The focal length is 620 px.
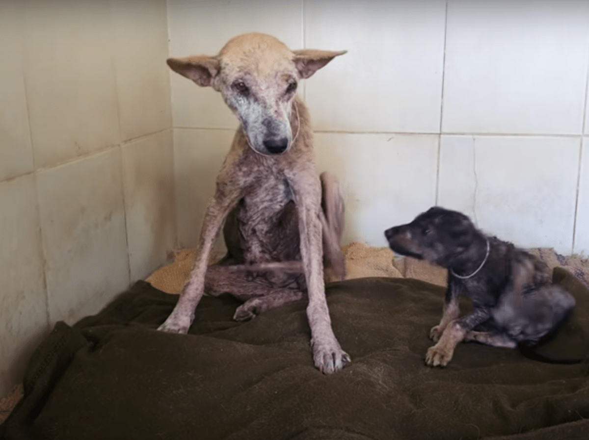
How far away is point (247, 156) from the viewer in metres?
1.98

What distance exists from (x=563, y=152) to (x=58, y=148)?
2007 millimetres

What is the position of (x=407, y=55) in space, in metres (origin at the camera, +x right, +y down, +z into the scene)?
(0.47, -0.69, 2.60)

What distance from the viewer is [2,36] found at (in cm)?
164

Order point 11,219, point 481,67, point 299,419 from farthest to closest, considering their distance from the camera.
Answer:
1. point 481,67
2. point 11,219
3. point 299,419

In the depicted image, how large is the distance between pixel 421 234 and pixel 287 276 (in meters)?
0.69

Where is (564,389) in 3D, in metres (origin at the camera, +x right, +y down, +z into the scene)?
(0.68, 0.43, 1.56)

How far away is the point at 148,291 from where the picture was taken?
238cm

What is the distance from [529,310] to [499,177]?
1122 mm

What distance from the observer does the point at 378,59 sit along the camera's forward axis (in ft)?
8.59

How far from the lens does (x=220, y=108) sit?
2.72 metres

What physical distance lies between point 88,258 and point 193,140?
34.7 inches

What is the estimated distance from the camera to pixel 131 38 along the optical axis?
2.38m

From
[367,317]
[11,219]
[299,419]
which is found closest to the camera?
[299,419]

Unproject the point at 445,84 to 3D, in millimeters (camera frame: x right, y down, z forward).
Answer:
(638, -574, 2621)

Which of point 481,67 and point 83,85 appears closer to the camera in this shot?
point 83,85

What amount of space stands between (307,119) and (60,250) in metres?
0.89

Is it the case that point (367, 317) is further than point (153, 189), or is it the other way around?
point (153, 189)

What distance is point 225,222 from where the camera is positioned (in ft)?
7.54

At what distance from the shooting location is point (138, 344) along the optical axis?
5.79 feet

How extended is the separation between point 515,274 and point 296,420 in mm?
726

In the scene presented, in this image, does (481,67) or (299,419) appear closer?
(299,419)

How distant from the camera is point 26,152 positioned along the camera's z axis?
1768 millimetres
